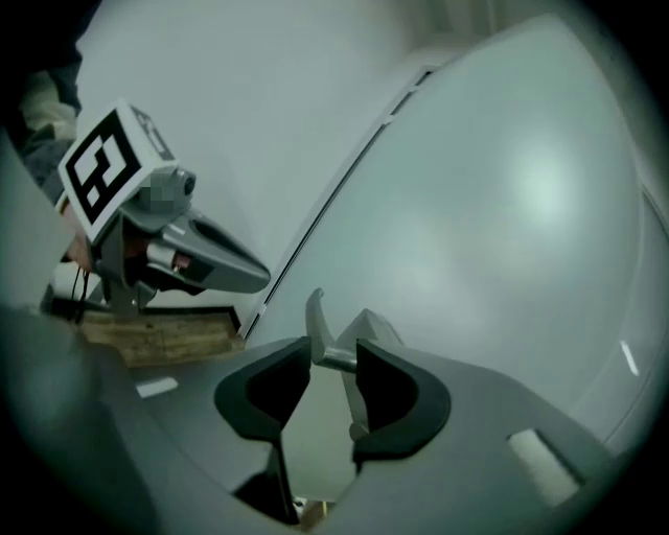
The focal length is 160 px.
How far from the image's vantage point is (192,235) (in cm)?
8.7

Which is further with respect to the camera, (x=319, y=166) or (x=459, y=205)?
(x=319, y=166)

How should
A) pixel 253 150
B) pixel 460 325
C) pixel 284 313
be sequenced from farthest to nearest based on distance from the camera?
pixel 284 313 → pixel 253 150 → pixel 460 325

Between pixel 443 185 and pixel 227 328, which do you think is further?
pixel 227 328

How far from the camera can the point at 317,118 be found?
62.1 cm

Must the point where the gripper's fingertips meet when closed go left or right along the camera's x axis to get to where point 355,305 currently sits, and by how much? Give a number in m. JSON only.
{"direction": "right", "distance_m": 0.092}

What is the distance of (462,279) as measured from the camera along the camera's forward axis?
1.438 ft

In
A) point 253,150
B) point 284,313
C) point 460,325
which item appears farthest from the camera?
point 284,313

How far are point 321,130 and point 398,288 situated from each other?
830 mm

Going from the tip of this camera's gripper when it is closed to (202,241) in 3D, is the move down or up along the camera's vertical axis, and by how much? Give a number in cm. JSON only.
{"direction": "up", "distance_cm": 6.9}

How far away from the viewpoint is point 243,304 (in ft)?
3.31

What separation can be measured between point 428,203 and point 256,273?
0.62m

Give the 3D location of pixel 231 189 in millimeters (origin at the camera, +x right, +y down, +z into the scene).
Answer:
(-480, -346, 617)

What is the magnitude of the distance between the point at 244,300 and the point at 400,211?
109.4 centimetres

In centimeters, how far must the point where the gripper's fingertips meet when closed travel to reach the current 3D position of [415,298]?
50.3

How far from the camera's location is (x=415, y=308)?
50.7 cm

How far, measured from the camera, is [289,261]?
2.786 feet

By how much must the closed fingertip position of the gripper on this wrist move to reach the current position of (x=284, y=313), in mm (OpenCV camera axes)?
(-268, 222, 719)

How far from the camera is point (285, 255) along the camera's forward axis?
0.85 metres

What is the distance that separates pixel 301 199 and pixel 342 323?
25.74 inches

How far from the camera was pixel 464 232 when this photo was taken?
449 millimetres

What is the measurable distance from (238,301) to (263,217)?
26.39 inches

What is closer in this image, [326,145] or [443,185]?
[443,185]

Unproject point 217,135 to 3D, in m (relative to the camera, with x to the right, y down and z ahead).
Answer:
(-0.466, -0.514, 0.436)

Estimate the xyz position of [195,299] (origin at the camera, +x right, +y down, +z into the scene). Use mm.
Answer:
(-887, 226, 805)

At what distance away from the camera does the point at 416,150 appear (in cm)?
55.9

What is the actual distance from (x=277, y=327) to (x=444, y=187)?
105.5cm
